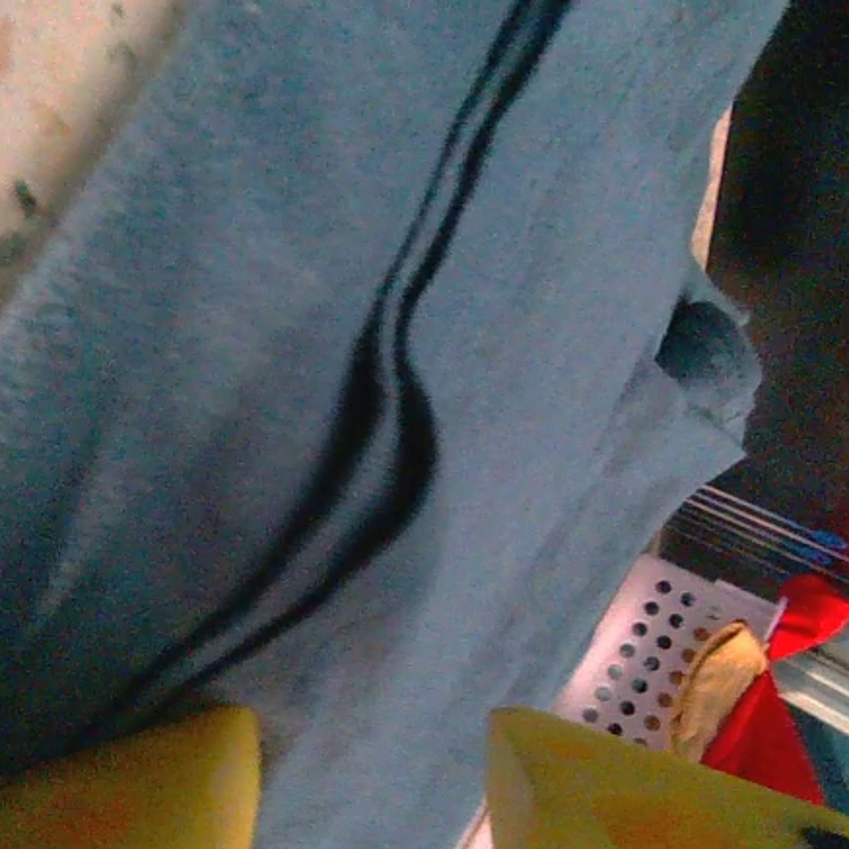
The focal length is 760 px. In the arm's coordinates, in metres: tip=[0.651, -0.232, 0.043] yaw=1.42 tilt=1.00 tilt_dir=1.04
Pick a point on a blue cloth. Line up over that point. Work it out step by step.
Blue cloth: at (119, 465)
Where the gripper would land: (276, 679)
Gap right in the picture: about -0.009 m
Gap up in the picture: about 0.045 m
Picture right, in the arm's axes = (cos(yaw), sin(yaw)) = (cos(1.42), sin(1.42)) = (0.150, 0.989)
Picture up, in the arm's axes = (-sin(yaw), cos(yaw)) = (-0.989, 0.150)
Move = gap right * picture right + gap up * picture up = -0.009 * (0.150, 0.989) + 0.045 * (-0.989, 0.150) = (-0.046, -0.002) m
Target = tip + move = (0.651, -0.232) + (-0.046, -0.002) = (0.605, -0.234) m
Length of the move = sqrt((-0.046)^2 + (-0.002)^2) = 0.046 m
Lined up already (within 0.02 m)? 0.046 >= 0.02, so no
